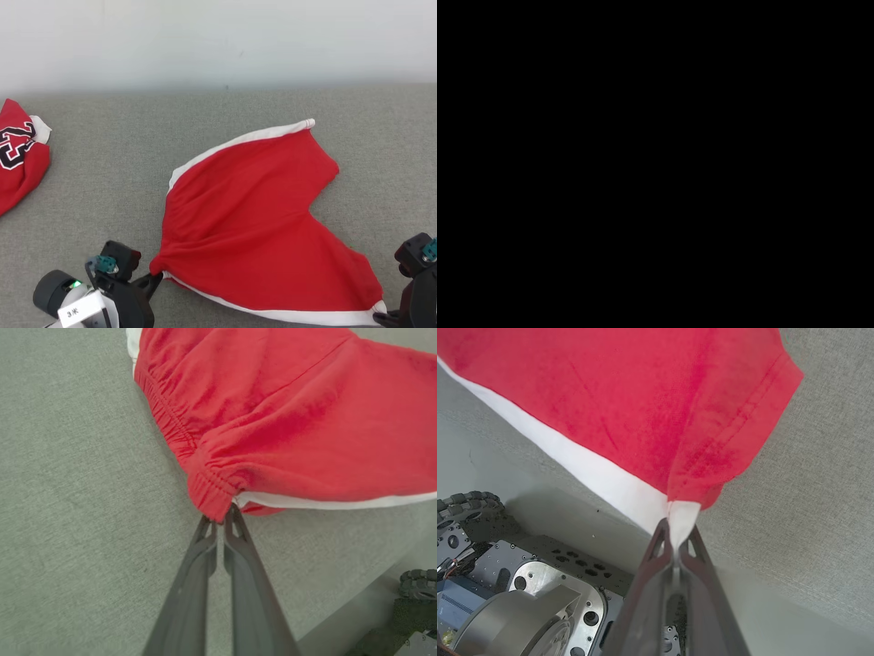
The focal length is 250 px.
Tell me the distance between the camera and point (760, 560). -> The camera's distance to point (760, 560) comes out to 17.9cm.
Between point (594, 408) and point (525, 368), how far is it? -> Taking depth into account, point (525, 368) and point (594, 408) are 6.0cm apart.
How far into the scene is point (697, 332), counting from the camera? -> The camera is separated from point (697, 332) by 16.4cm.
